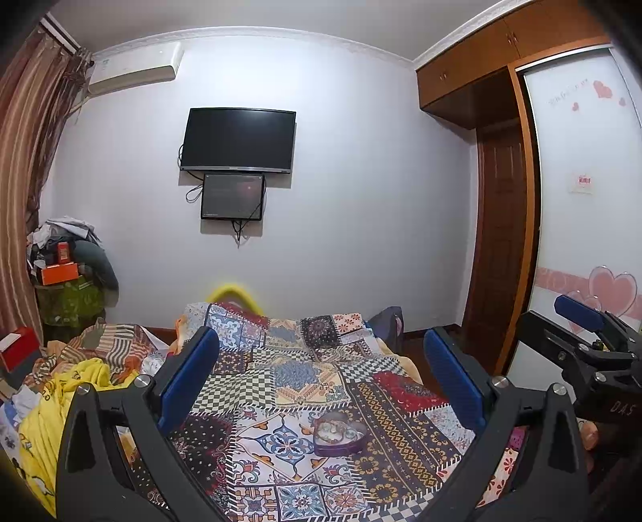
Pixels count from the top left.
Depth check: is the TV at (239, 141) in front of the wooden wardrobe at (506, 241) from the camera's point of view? yes
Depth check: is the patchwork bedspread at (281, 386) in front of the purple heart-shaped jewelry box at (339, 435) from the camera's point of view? no
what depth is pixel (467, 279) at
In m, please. approximately 2.066 meters
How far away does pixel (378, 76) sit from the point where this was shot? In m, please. approximately 1.607 meters
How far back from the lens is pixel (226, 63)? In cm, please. approximately 129.5 centimeters
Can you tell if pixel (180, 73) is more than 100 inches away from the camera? no
